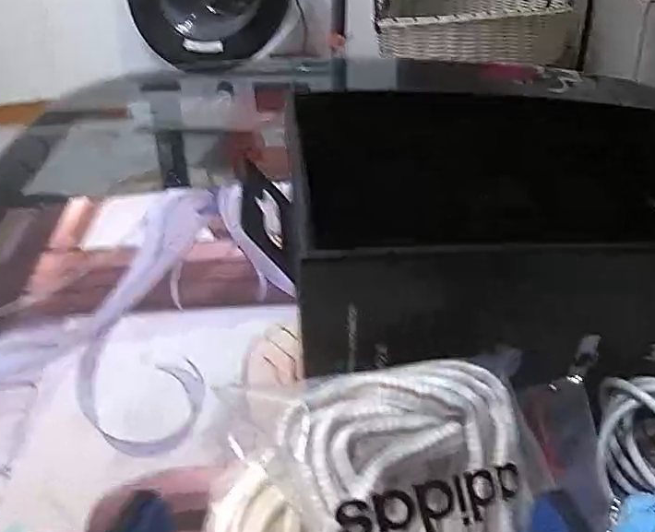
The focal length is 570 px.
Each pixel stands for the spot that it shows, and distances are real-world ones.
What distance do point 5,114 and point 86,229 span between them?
185.5 cm

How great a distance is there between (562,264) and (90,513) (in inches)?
5.89

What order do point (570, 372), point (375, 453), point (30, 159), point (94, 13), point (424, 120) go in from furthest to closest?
1. point (94, 13)
2. point (30, 159)
3. point (424, 120)
4. point (570, 372)
5. point (375, 453)

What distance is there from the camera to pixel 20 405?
18.2cm

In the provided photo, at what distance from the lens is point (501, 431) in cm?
11.4

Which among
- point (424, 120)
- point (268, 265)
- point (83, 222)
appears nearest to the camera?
point (424, 120)

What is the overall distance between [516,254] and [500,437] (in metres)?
0.044

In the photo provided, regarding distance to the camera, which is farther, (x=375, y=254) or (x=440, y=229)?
(x=440, y=229)

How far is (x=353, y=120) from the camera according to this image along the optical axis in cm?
22.6

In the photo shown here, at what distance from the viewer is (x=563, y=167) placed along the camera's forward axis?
0.242 m

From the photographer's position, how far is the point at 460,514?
0.103 m

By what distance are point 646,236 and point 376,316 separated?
0.573 ft

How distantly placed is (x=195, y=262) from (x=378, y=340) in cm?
13.2

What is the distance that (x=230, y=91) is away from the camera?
0.474 m

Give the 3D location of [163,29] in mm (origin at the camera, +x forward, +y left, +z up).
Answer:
(1345, 423, 622)

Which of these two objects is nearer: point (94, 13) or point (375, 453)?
point (375, 453)

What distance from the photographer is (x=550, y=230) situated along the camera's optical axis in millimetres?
256

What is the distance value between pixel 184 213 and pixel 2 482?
16.7 centimetres

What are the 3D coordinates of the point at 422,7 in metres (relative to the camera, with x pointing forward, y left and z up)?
(1.283, -0.224, 0.642)

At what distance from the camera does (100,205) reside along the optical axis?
300 millimetres

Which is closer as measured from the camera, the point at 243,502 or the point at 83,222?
the point at 243,502

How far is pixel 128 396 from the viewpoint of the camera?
185 mm

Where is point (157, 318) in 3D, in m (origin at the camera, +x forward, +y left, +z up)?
(0.220, 0.068, -0.020)
